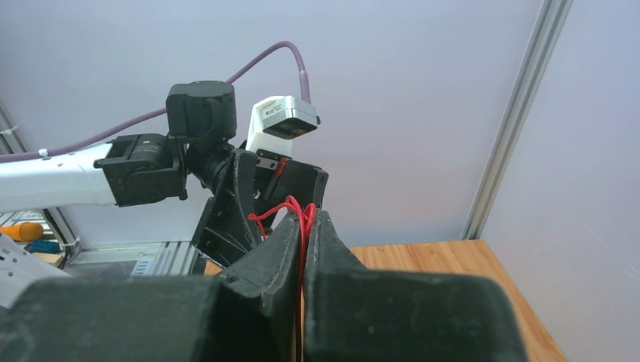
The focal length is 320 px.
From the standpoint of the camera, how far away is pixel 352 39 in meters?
0.587

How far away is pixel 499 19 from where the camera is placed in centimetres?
58.7

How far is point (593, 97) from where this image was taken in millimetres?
519

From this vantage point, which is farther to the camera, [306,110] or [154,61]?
[154,61]

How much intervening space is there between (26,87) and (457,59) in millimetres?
805

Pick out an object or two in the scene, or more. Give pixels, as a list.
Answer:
- red cable [303,215]

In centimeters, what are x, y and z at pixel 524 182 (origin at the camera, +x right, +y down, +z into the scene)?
(44.1, 0.6, 68.1)

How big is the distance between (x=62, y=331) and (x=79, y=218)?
91.7cm

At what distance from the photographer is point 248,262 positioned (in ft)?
0.281

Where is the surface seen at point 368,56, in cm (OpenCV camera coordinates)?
(9.7, -22.9, 60.6)

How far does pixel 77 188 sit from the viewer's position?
1.073ft

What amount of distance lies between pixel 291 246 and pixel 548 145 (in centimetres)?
69.3

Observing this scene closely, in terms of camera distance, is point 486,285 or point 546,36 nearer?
point 486,285

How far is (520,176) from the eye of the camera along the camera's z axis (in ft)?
2.276

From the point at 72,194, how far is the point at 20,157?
0.234 feet

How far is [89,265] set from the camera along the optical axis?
30.00 inches

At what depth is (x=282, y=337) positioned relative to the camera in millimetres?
70
